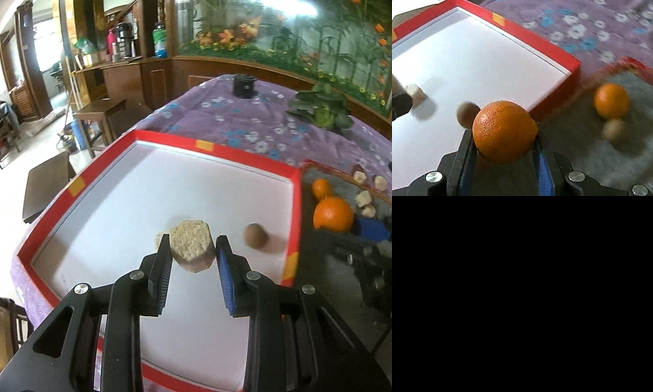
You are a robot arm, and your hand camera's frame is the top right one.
Teleop here, how wide is the orange at column 504, row 131 so I can set the jaws?
=> 0.03 metres wide.
What is the depth value of the brown fruit at column 614, row 130?
=> It's about 0.15 metres away.
